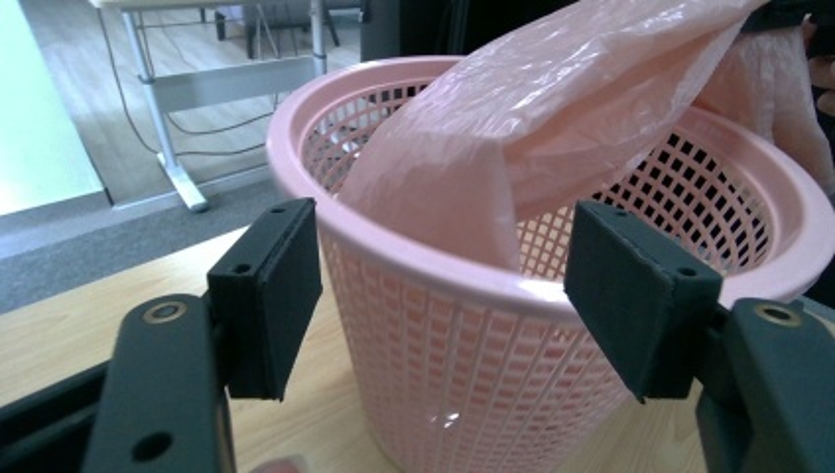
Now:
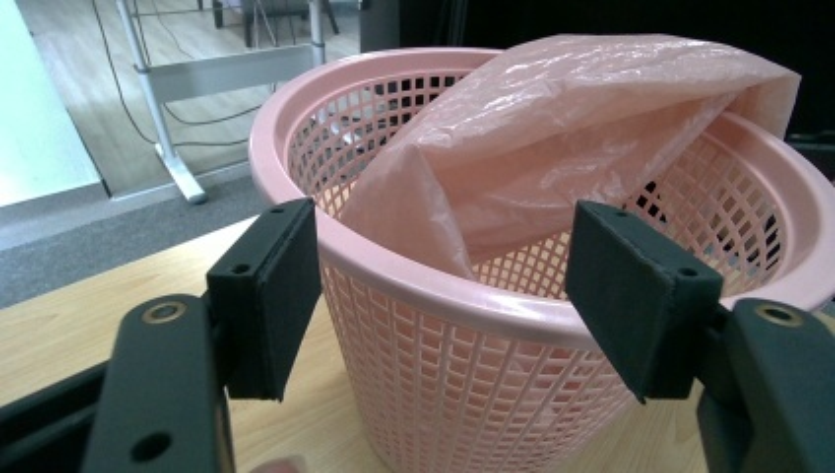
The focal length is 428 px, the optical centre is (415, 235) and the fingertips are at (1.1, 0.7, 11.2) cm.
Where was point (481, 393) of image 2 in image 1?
[486, 379]
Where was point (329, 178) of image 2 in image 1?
[331, 187]
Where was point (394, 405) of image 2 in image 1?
[402, 396]
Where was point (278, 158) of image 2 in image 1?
[295, 158]
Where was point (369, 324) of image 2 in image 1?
[379, 313]
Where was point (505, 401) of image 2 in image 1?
[508, 387]
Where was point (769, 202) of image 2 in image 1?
[758, 199]
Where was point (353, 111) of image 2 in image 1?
[350, 121]
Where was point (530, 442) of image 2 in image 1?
[532, 431]
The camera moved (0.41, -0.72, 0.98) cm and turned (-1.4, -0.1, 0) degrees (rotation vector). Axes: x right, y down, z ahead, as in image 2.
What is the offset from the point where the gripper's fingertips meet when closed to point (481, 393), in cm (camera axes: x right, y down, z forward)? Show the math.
Same point in image 1: (486, 379)
Lens distortion: small
Without the rotation = (486, 379) rotated by (1.4, 0.1, 0) degrees = (486, 367)
Shift in y = 367 − 393 = -26 px
Pixels from centre = 367 − 235 = 132 px
Depth = (focal length × move down − pixels from centre × move ahead) / shift = (428 × (-0.72) − 132 × 0.98) / (-26) = (-308.16 − 129.36) / (-26) = -437.52 / (-26) = 16.8 cm
Right of the camera = (x − centre x) × depth / focal length = (481 − 415) × 16.8 / 428 = 2.6 cm
Down from the camera = (y − centre y) × depth / focal length = (393 − 235) × 16.8 / 428 = 6.2 cm
From the fingertips = (right, down, depth) − fingertips = (2.6, 6.2, 16.8) − (1.1, 0.7, 11.2) = (1.5, 5.5, 5.6) cm
Is that point where the fingertips would close? no
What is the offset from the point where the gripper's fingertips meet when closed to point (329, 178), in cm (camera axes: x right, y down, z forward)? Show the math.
Same point in image 1: (331, 187)
Lens distortion: small, but there's too little parallax to triangulate reliably
Estimated depth ≈ 27.9 cm
Right of the camera = (x − centre x) × depth / focal length = (329 − 415) × 27.9 / 428 = -5.6 cm
Down from the camera = (y − centre y) × depth / focal length = (178 − 235) × 27.9 / 428 = -3.7 cm
From the fingertips = (right, down, depth) − fingertips = (-5.6, -3.7, 27.9) − (1.1, 0.7, 11.2) = (-6.7, -4.4, 16.7) cm
Is that point where the fingertips would close? no
